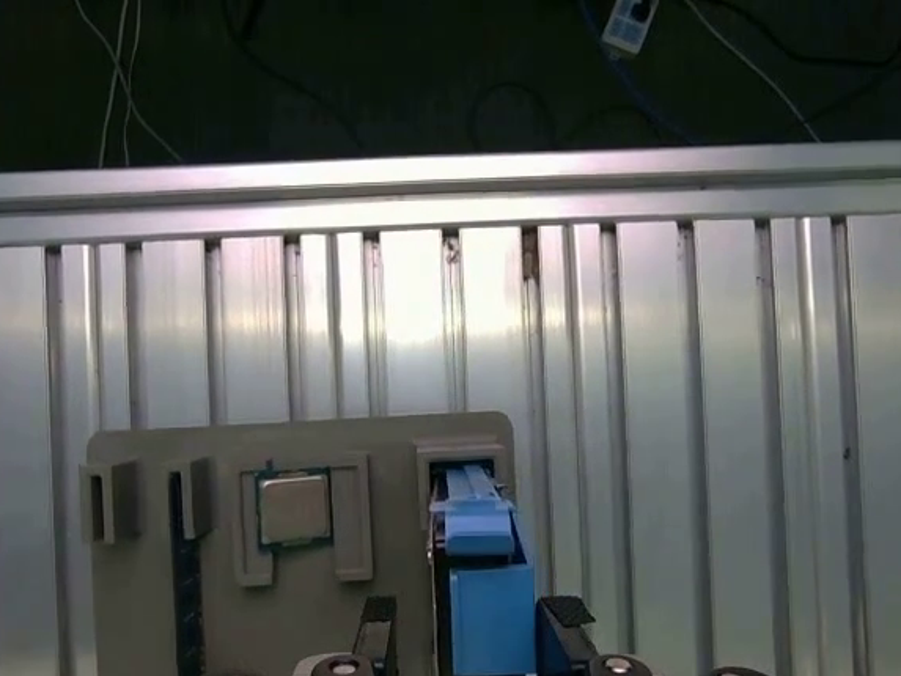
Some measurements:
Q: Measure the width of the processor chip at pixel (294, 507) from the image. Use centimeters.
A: around 3.3 centimeters
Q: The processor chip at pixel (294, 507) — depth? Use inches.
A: around 11.5 inches
